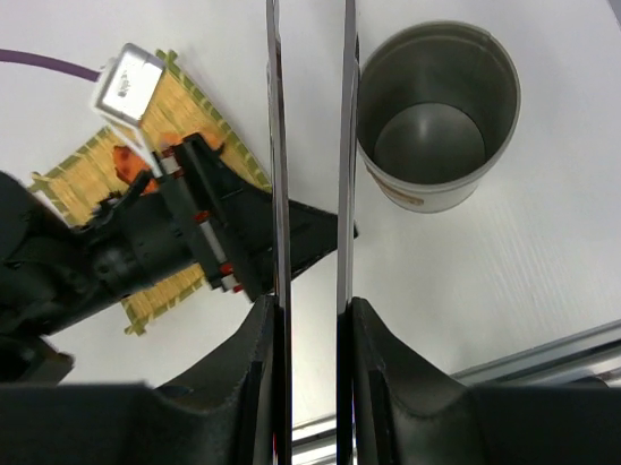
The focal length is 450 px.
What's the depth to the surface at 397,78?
about 35.4 centimeters
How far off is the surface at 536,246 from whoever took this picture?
about 39.6 centimeters
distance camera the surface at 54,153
about 52.6 centimeters
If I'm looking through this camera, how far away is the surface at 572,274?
about 38.7 centimeters
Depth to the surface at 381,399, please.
about 7.5 centimeters
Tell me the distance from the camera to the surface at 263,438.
about 8.7 centimeters
